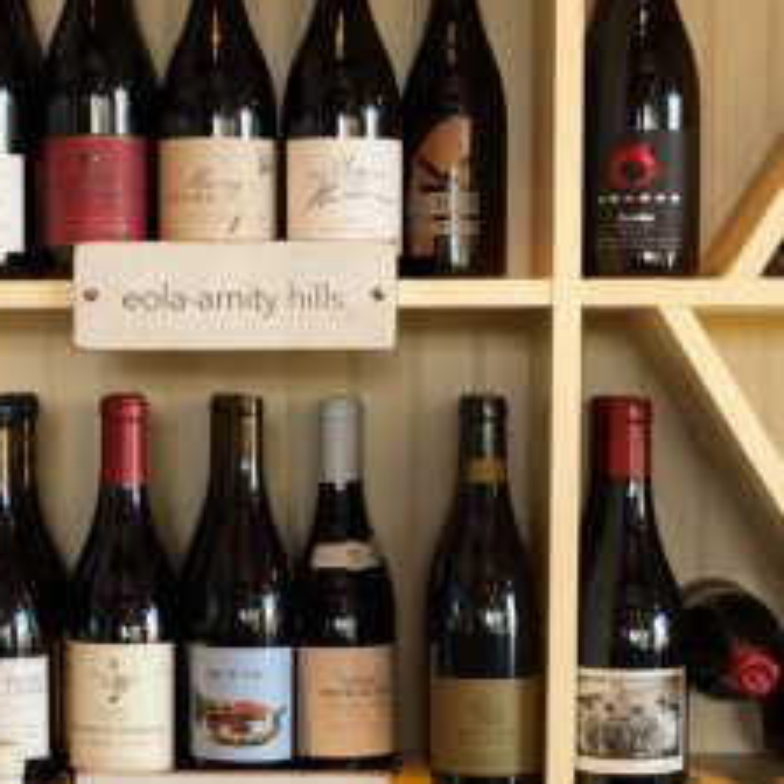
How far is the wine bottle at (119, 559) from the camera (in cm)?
144.4
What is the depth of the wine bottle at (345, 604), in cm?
149.3
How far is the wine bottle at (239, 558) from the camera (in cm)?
152.3
